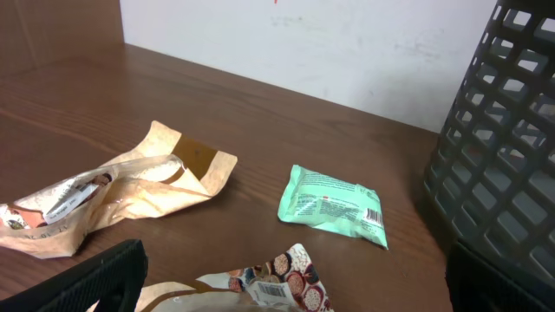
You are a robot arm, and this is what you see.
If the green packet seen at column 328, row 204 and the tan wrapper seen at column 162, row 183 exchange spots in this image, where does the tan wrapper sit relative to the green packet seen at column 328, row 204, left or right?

Right.

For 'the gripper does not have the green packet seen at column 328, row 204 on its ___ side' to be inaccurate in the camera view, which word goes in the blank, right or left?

Right.

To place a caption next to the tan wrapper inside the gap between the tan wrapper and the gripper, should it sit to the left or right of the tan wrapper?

Right.

